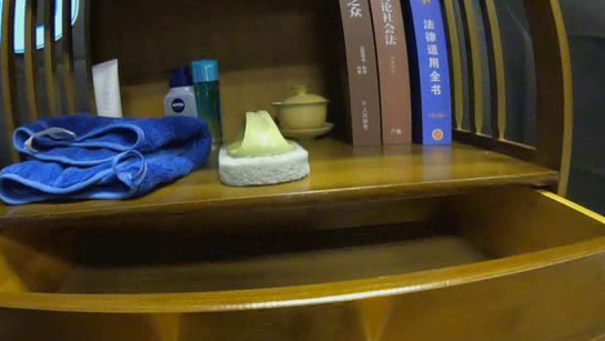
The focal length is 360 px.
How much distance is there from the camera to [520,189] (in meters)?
0.297

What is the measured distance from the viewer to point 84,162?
0.871 ft

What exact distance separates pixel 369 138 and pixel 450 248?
0.175 m

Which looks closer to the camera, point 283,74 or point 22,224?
point 22,224

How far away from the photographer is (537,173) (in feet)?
0.869

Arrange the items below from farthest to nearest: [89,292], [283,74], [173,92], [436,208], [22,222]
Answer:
[283,74] > [173,92] > [436,208] > [89,292] > [22,222]

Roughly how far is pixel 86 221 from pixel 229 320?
172mm

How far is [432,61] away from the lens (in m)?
0.402

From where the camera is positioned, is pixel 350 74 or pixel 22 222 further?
pixel 350 74

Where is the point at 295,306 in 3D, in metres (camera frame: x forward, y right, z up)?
(0.129, -0.002, -0.059)

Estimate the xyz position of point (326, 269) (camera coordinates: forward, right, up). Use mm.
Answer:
(343, 25, -110)

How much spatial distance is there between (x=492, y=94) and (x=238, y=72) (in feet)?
1.223

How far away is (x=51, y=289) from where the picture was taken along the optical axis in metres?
0.301

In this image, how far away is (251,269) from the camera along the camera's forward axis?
0.350 metres

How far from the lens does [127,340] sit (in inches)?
4.91

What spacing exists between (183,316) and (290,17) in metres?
0.546

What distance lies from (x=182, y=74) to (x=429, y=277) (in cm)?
47.5

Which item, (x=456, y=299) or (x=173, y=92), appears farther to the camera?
(x=173, y=92)

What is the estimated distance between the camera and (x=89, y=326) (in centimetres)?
12.2

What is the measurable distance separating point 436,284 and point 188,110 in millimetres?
455

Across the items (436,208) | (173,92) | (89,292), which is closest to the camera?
(89,292)

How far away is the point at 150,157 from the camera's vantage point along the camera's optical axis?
0.286m

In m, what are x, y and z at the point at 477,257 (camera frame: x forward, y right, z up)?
(0.345, 0.189, -0.099)
